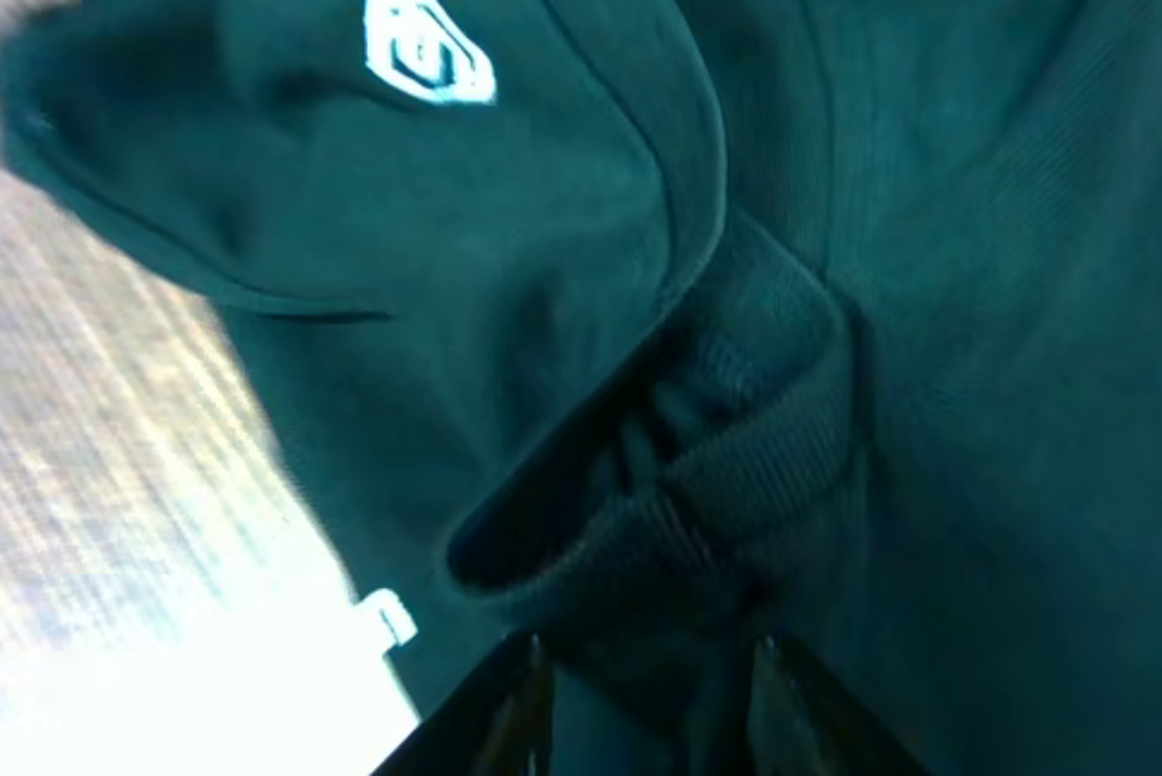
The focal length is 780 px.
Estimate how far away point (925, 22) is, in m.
0.129
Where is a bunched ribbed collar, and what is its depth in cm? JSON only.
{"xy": [714, 440], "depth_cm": 11.5}
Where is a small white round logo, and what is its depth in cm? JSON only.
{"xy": [426, 56], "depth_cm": 12.0}
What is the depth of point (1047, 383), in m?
0.125
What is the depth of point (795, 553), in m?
0.117
